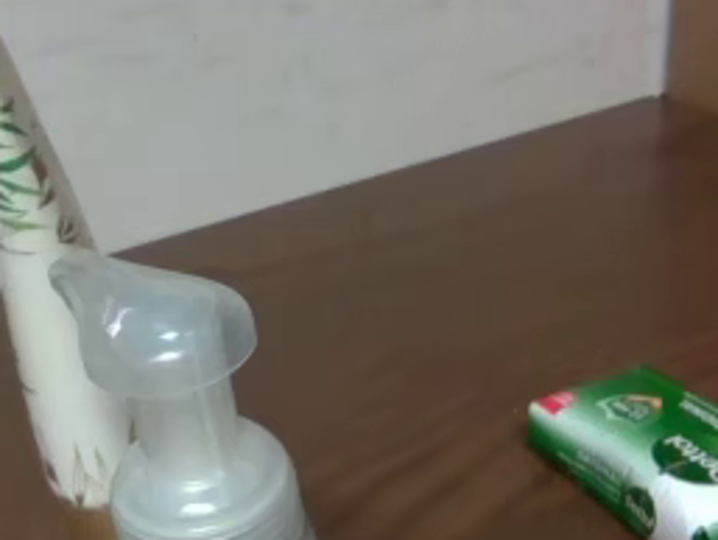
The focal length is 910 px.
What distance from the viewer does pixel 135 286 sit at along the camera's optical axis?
19.0 cm

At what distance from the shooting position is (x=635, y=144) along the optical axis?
69.6 centimetres

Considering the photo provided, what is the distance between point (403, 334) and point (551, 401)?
0.12 meters

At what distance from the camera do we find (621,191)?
24.53 inches

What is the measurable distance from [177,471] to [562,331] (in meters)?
0.33

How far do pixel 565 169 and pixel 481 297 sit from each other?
18.7cm

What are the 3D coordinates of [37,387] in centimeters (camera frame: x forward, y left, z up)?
(31.9, 11.8, -4.3)

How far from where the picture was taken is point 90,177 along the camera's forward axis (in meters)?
0.60

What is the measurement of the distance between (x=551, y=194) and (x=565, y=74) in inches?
5.95

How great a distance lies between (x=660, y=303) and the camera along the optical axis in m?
0.49

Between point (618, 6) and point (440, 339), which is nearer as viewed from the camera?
point (440, 339)

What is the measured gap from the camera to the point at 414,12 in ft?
2.19

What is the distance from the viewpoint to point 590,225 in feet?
1.91

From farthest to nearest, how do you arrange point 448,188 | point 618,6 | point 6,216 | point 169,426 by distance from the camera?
point 618,6, point 448,188, point 6,216, point 169,426

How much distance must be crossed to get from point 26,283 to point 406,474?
0.582 feet

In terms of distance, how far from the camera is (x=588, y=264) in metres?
0.54

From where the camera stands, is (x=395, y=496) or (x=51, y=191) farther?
(x=395, y=496)

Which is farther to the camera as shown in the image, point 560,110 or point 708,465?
point 560,110

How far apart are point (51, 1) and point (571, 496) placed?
1.342 ft

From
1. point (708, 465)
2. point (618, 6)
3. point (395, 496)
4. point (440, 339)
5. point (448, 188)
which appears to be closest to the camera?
point (708, 465)

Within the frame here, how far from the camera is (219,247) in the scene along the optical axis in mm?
609

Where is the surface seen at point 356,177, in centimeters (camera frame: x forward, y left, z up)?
(69.2, 0.6, 6.7)

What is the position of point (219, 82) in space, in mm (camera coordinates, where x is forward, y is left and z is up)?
(616, 95, 125)
